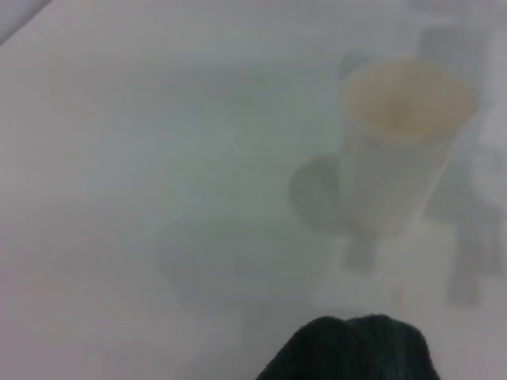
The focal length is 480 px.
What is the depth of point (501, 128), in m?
0.37
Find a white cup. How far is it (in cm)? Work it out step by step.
Location: (407, 108)
Edges: (345, 217), (428, 63)
Apparent span = sqrt((428 - 345)**2 + (217 - 63)**2) = 175 px
True span ~ 10.3 cm
Distance = focal length * true span / apparent span = 480 * 10.3 / 175 = 28.3 cm
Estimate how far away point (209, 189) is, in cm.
32.6
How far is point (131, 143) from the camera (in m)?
0.36
